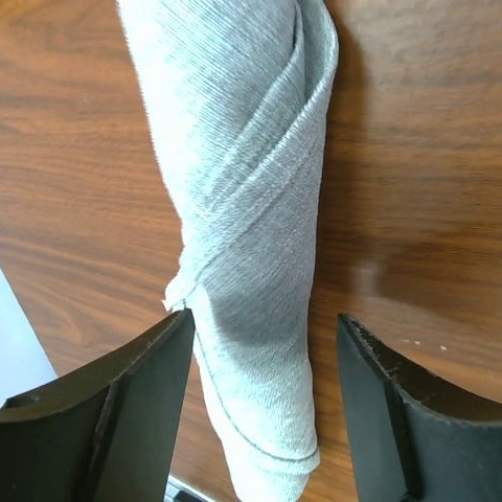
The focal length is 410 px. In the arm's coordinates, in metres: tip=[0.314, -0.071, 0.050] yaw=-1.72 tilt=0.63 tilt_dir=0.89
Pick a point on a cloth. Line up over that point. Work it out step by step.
Cloth: pixel (235, 73)
Spot straight below the gripper: (270, 315)
Error right in the picture ≈ -0.009 m
Error up in the picture ≈ 0.082 m
Picture right, in the arm's axes = (cos(yaw), sin(yaw)) = (cos(-1.72), sin(-1.72)) = (-0.149, -0.989)
Picture up, in the arm's axes = (-sin(yaw), cos(yaw)) = (0.989, -0.149)
Move = error right × picture right + error up × picture up = -0.009 × (-0.149, -0.989) + 0.082 × (0.989, -0.149) = (0.082, -0.003) m
Target = tip + move = (0.314, -0.071) + (0.082, -0.003) = (0.396, -0.074) m
Distance to move = √(0.082² + (-0.003)²) = 0.082 m
Lined up already (within 0.02 m)? 0.082 ≥ 0.02, so no
